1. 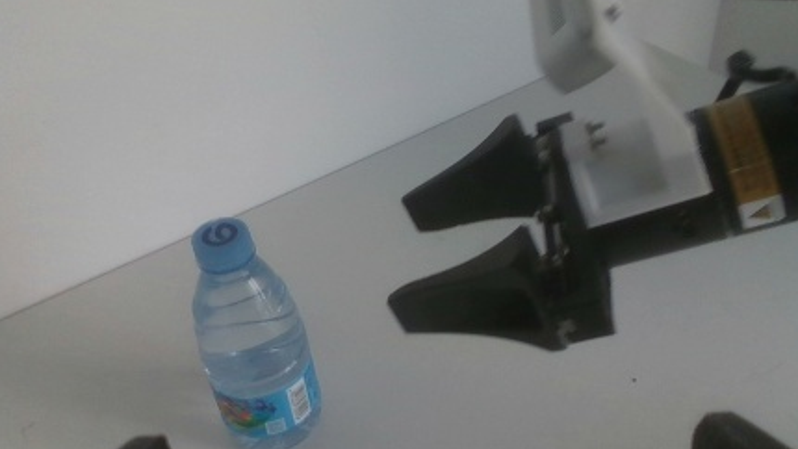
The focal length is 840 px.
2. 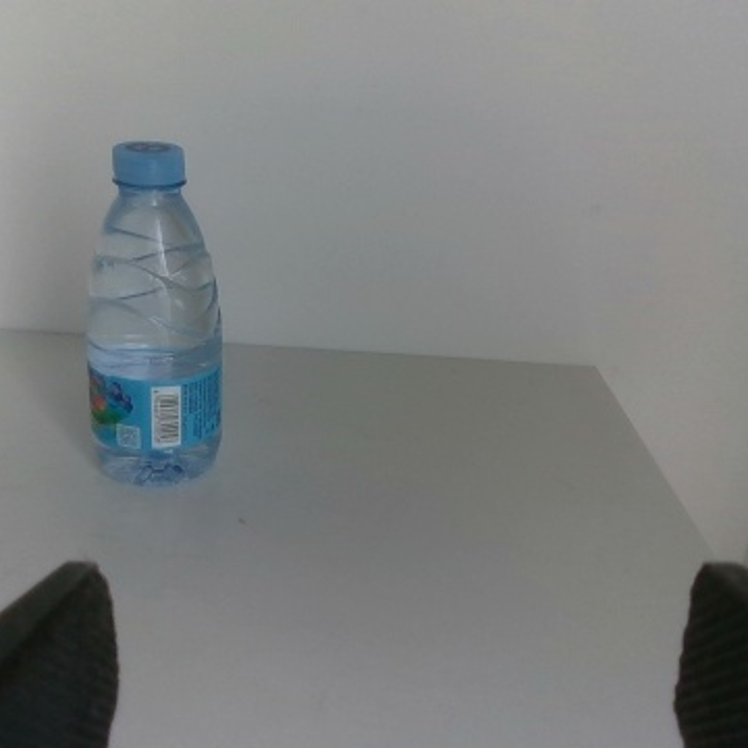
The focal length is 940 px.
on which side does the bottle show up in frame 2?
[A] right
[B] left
[B]

